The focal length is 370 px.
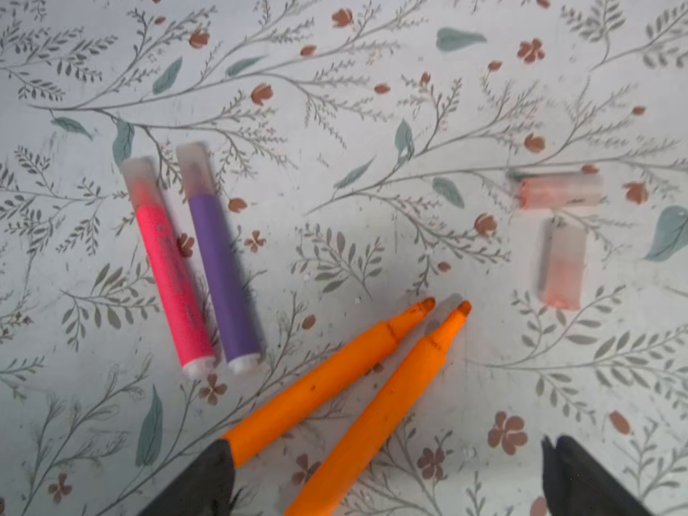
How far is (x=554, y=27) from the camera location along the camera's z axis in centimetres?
20.8

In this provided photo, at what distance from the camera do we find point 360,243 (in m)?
0.201

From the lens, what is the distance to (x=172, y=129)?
0.259m

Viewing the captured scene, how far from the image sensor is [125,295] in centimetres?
23.0

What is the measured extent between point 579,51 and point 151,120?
0.277 metres

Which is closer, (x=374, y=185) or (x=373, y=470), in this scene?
(x=373, y=470)

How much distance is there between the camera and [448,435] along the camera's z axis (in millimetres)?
164

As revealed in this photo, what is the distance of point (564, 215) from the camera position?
0.575ft

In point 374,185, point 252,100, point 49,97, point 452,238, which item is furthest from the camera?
point 49,97

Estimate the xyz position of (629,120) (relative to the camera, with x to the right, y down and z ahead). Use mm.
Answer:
(156, -70, 180)

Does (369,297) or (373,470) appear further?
(369,297)

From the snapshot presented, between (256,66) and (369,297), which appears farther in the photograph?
(256,66)

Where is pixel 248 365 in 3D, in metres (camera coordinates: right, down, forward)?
(-0.045, 0.049, 0.187)

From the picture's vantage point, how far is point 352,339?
0.614 feet

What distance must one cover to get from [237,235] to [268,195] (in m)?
0.028

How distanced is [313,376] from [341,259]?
2.29 inches

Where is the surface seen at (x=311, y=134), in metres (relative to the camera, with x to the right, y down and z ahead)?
(-0.018, -0.071, 0.230)

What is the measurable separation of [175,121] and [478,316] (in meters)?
0.226

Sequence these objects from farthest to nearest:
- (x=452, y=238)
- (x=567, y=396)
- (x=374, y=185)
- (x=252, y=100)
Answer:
(x=252, y=100)
(x=374, y=185)
(x=452, y=238)
(x=567, y=396)

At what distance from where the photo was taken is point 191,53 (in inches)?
10.86

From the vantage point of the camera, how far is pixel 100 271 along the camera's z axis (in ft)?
0.786

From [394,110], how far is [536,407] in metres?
0.169

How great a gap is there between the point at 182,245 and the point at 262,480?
0.127 m
